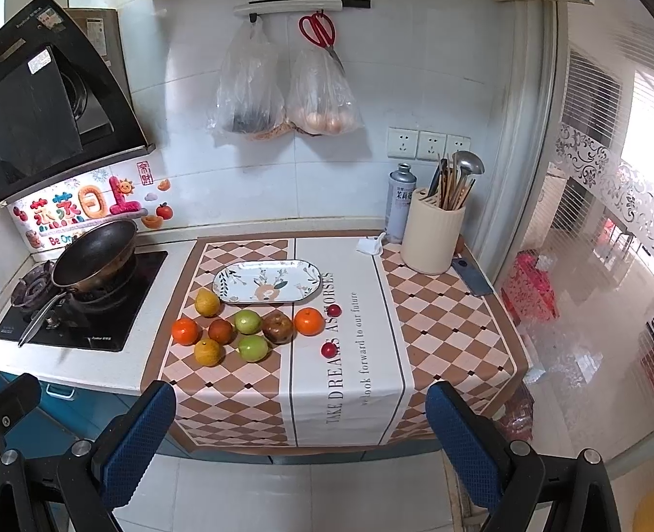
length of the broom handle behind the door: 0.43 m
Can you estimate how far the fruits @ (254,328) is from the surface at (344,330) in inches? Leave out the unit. 7.9
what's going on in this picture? two black robot grippers reach toward a kitchen counter with a checkered mat, assorted fruit, a patterned plate and a utensil holder, next to a stove with a pan on it.
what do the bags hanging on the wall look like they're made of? clear plastic
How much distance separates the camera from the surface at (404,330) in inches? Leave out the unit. 26.1
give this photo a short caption robot grippers at a kitchen counter
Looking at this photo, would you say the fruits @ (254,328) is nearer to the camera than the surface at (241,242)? yep
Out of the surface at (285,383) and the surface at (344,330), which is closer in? surface at (285,383)
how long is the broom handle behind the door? 0.43 m
